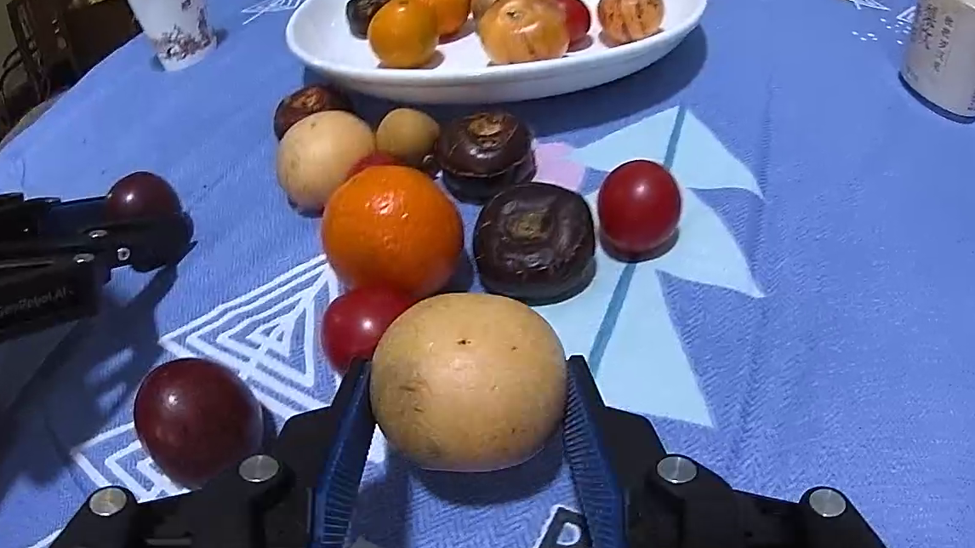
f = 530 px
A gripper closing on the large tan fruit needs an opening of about 4cm.
